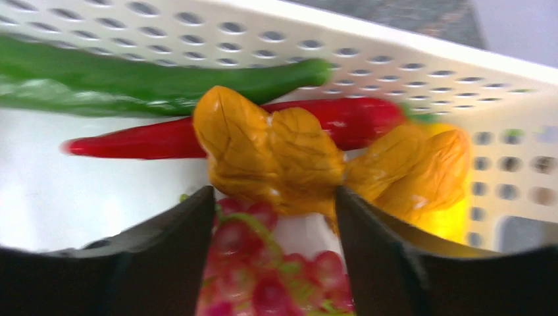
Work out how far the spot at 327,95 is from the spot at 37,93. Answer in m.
The direct distance between the spot at 327,95 and the spot at 37,93 works out to 0.141 m.
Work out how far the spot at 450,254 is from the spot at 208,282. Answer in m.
The direct distance between the spot at 450,254 and the spot at 208,282 works out to 0.103 m.
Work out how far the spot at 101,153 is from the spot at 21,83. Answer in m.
The direct distance between the spot at 101,153 and the spot at 21,83 works out to 0.044 m.
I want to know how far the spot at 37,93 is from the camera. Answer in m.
From where the picture was taken, the spot at 37,93 is about 0.131 m away.
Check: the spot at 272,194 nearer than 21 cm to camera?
Yep
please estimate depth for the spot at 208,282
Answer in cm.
From where the picture was taken, the spot at 208,282 is about 12.9 cm away.
